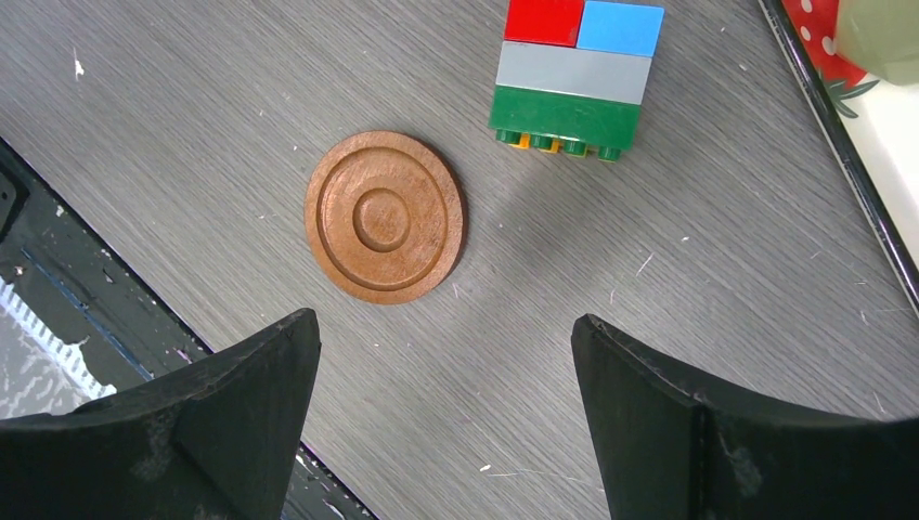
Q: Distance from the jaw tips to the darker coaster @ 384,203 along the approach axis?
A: 0.139 m.
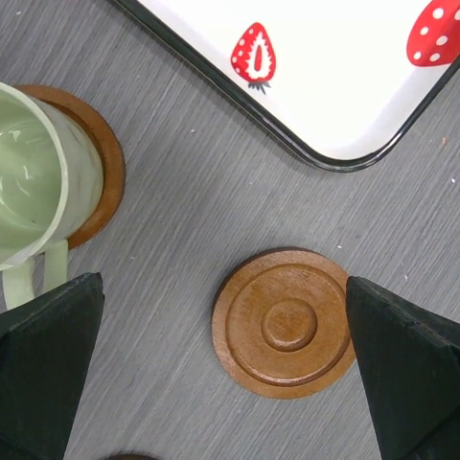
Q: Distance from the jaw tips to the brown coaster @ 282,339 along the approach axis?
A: 0.049 m.
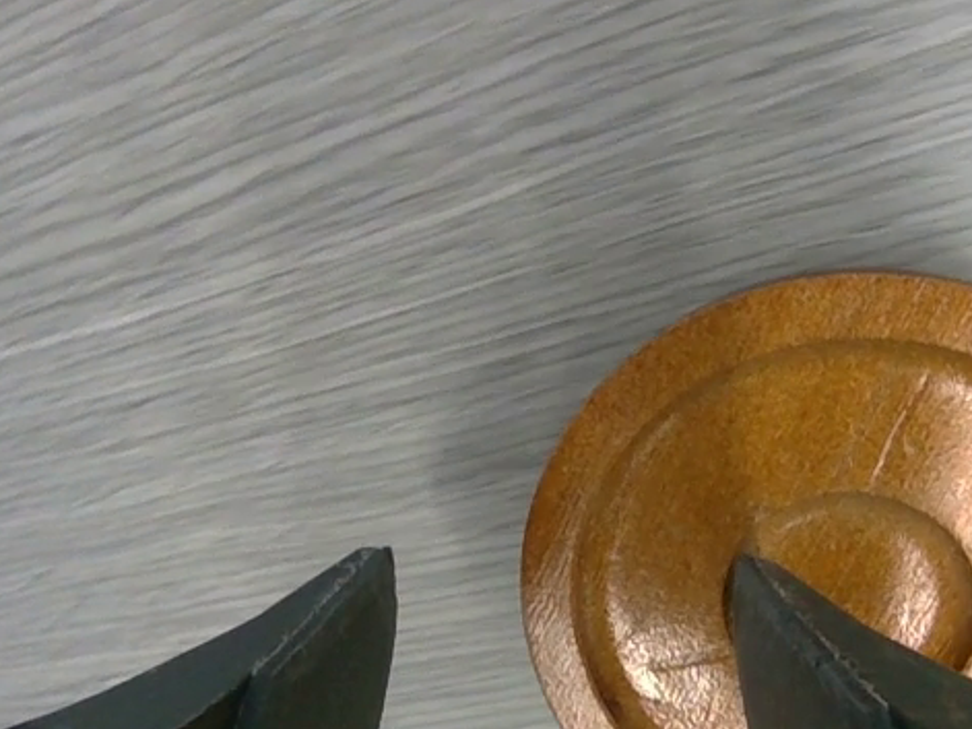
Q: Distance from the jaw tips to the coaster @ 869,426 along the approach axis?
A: 0.009 m.
